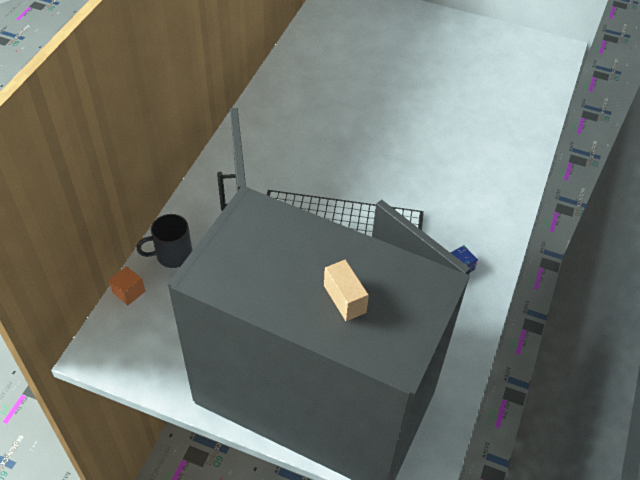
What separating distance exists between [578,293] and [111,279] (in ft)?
3.952

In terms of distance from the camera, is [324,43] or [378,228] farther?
[324,43]

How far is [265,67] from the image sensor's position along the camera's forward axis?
2.101 metres

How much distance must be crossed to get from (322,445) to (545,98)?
1.153 metres

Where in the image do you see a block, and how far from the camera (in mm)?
[127, 285], 1603 mm

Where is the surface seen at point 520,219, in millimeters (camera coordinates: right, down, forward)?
(454, -46, 1802)

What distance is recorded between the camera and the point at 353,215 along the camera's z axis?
177.5 cm

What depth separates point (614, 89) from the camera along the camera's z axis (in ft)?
11.454

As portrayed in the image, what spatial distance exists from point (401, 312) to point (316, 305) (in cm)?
12.7

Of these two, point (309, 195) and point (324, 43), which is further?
point (324, 43)

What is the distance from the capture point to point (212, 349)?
4.224ft

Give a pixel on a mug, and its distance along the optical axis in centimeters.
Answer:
(168, 233), 171.4 centimeters

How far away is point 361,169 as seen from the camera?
1.884 meters

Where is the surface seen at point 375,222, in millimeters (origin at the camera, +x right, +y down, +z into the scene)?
(94, -30, 1346)

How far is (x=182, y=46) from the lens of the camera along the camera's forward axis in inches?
69.31

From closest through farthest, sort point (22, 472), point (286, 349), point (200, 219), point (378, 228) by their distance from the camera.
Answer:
point (286, 349) → point (378, 228) → point (200, 219) → point (22, 472)

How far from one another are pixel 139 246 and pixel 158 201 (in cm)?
27.0

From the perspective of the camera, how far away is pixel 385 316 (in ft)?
3.856

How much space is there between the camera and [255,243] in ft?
4.109
